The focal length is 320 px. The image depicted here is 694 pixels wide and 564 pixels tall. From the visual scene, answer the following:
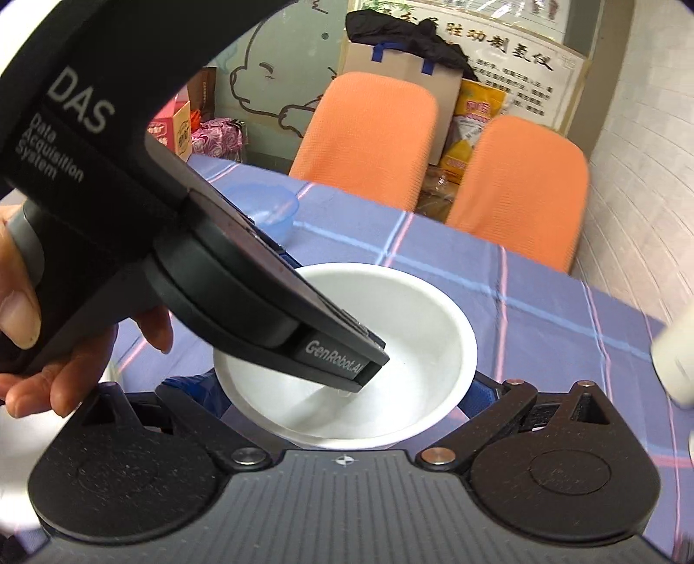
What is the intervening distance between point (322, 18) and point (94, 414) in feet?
5.021

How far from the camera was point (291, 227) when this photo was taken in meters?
0.360

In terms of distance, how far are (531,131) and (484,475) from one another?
2.967 ft

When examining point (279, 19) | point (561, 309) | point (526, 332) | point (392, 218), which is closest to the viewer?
point (526, 332)

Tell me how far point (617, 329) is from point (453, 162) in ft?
2.963

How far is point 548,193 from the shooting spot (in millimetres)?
721

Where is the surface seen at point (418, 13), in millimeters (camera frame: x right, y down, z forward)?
(272, -1028, 891)

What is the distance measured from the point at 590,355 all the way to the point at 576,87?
1.139m

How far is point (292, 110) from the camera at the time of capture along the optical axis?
1376 millimetres

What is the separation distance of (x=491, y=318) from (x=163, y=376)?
29.7 cm

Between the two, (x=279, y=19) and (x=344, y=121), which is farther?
(x=279, y=19)

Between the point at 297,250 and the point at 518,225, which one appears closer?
the point at 297,250

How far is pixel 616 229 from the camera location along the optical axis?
689 mm

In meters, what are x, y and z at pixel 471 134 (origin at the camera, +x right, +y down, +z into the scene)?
(0.444, -0.528, 1.008)

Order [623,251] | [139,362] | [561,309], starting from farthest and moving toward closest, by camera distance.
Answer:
[623,251], [561,309], [139,362]

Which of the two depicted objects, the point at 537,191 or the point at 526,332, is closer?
the point at 526,332

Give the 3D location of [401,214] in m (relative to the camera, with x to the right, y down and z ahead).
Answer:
(0.074, -0.092, 0.423)

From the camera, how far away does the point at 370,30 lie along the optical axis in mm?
858

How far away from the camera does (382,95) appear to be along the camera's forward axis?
753 mm

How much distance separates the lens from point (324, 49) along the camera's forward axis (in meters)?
1.143

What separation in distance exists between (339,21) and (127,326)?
55.30 inches

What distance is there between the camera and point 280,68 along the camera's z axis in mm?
1259

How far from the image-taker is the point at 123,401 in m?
0.066
